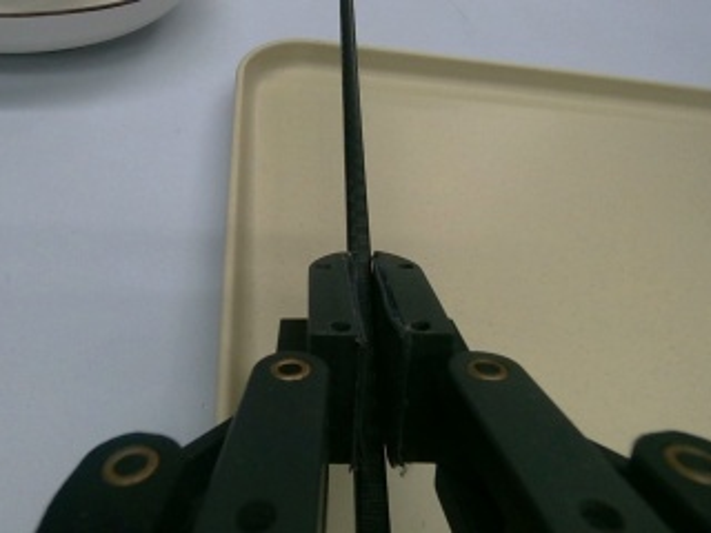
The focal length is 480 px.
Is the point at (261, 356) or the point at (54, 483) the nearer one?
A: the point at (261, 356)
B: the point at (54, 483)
B
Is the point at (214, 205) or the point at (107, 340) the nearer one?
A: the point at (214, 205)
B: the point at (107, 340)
B
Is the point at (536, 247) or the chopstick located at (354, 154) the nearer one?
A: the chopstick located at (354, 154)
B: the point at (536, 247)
A
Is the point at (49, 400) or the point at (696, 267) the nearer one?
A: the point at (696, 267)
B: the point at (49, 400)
B
